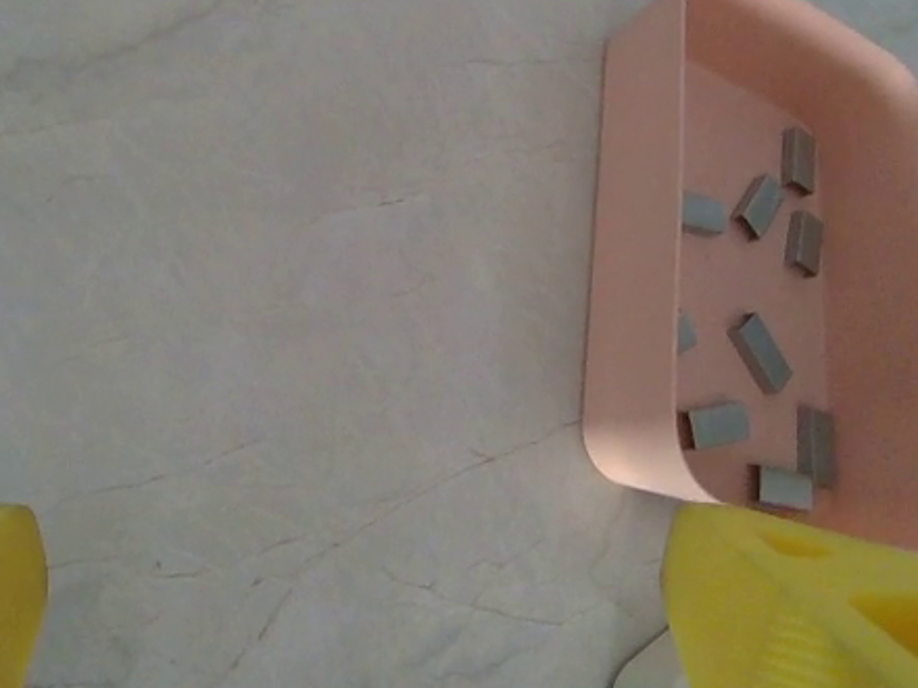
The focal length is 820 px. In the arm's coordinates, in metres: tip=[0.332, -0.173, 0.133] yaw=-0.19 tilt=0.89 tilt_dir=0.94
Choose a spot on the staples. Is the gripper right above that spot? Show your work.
Staples: pixel (760, 347)
Going straight down, the gripper lands at: (121, 532)
Offset right in the image ≈ 0.223 m
Offset up in the image ≈ 0.059 m
Image right, in the arm's axes = (cos(yaw), sin(yaw)) = (cos(-0.19), sin(-0.19)) = (0.982, -0.189)
Image up, in the arm's axes = (-sin(yaw), cos(yaw)) = (0.189, 0.982)
Move = offset right × image right + offset up × image up = 0.223 × (0.982, -0.189) + 0.059 × (0.189, 0.982) = (0.230, 0.016) m
New position = tip + move = (0.332, -0.173) + (0.230, 0.016) = (0.562, -0.157) m
Distance to move = √(0.230² + 0.016²) = 0.231 m
Lined up (within 0.02 m)? 0.231 ≥ 0.02, so no
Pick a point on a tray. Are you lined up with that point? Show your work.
Tray: pixel (631, 259)
Going straight down, the gripper lands at: (121, 532)
Offset right in the image ≈ 0.142 m
Offset up in the image ≈ 0.077 m
Image right, in the arm's axes = (cos(yaw), sin(yaw)) = (cos(-0.19), sin(-0.19)) = (0.982, -0.189)
Image up, in the arm's axes = (-sin(yaw), cos(yaw)) = (0.189, 0.982)
Move = offset right × image right + offset up × image up = 0.142 × (0.982, -0.189) + 0.077 × (0.189, 0.982) = (0.154, 0.049) m
New position = tip + move = (0.332, -0.173) + (0.154, 0.049) = (0.486, -0.124) m
Distance to move = √(0.154² + 0.049²) = 0.162 m
Lined up (within 0.02 m)? 0.162 ≥ 0.02, so no
